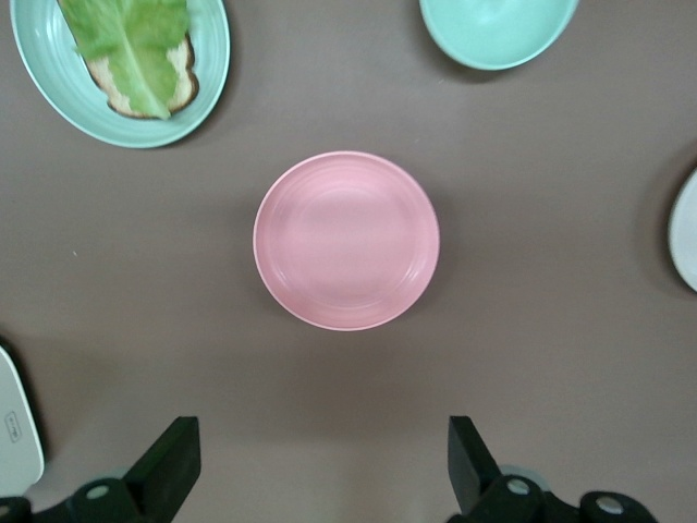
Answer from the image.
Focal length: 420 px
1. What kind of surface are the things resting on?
They are resting on a plain, smooth grey-brown surface.
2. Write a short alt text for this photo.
A robot gripper's view of a tabletop with dishes and a leaf of lettuce on bread.
3. What's the actual width across the plate near <345, 240> (centimeters)? Answer in JSON.
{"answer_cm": 20.0}
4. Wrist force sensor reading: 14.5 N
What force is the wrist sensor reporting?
14.5 N
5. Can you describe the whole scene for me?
A pink plate sits empty in the middle of a grey-brown surface, with a mint green plate holding bread and lettuce at the upper left. Part of another mint green dish shows at the top, and white objects are cut off at the left and right edges. Two black gripper fingers reach in from the bottom.
